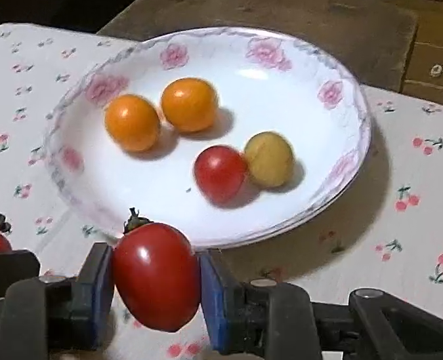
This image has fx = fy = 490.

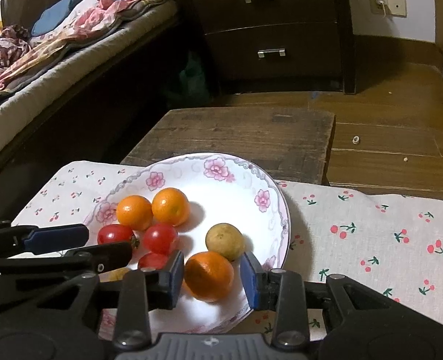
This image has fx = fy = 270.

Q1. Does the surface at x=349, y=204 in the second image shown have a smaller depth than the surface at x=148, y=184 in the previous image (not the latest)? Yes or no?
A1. yes

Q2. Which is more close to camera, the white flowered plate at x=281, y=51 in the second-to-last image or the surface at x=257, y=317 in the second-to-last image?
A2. the surface at x=257, y=317 in the second-to-last image

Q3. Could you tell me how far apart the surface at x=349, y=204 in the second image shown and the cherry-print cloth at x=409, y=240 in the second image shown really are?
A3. 0.060 m

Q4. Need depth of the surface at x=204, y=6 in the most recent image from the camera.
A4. 0.778 m

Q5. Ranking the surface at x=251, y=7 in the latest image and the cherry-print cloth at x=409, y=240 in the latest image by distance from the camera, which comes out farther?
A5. the surface at x=251, y=7 in the latest image

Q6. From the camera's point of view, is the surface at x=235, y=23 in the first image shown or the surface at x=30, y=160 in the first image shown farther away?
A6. the surface at x=235, y=23 in the first image shown

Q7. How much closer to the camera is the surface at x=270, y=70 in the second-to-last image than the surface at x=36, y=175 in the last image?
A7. 0.086 m

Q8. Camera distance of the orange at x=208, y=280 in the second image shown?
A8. 0.164 m

